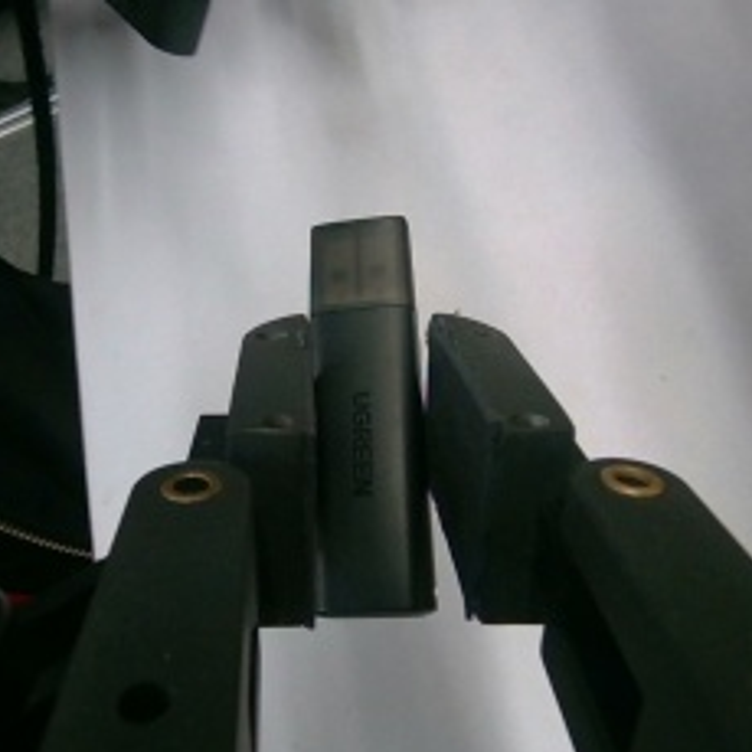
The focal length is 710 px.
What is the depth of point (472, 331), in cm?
10.0
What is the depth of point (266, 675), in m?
0.206
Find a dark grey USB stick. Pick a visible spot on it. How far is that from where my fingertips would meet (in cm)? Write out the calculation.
Where the fingertips would meet: pixel (375, 433), depth ≈ 11.2 cm
Dark grey USB stick: pixel (374, 524), depth ≈ 8.7 cm
Forward = object depth − fingertip depth = 8.7 − 11.2 = -2.5 cm
Right of the fingertips ≈ -0.2 cm
Down from the fingertips ≈ 1.0 cm
Distance = √(forward² + right² + down²) = √((-2.5)² + (-0.2)² + 1.0²) = 2.7 cm
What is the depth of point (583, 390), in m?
0.205
